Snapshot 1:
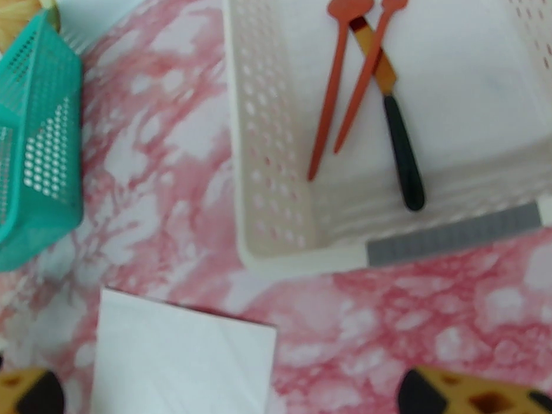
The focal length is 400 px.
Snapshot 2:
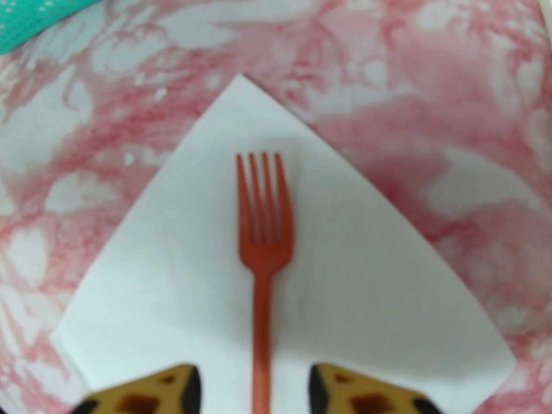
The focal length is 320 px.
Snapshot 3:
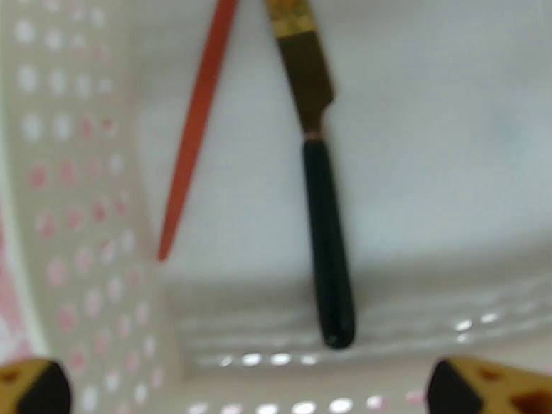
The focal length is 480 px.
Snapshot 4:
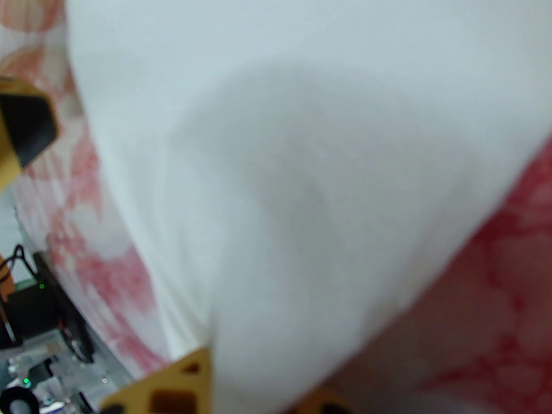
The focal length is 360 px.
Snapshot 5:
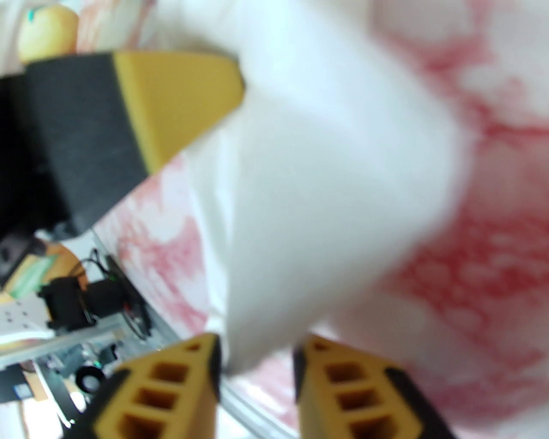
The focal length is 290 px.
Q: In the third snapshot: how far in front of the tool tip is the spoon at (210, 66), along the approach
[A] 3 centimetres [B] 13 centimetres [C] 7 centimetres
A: B
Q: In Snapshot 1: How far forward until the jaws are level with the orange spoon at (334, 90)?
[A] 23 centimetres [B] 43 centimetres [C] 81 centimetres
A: A
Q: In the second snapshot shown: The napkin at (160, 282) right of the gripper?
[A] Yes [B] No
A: B
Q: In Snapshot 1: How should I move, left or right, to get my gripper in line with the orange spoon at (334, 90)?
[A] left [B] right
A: B
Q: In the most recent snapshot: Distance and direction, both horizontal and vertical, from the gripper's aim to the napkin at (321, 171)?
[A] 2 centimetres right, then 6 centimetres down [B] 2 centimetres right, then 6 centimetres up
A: B
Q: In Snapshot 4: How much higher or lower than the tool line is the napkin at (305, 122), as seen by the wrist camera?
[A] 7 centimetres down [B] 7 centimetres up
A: B
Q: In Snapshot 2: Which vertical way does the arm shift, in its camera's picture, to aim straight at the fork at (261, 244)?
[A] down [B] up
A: B
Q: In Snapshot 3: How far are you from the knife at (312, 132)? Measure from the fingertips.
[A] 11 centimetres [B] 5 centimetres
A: A
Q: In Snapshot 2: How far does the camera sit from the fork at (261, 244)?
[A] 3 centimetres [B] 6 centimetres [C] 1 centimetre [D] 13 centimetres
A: D
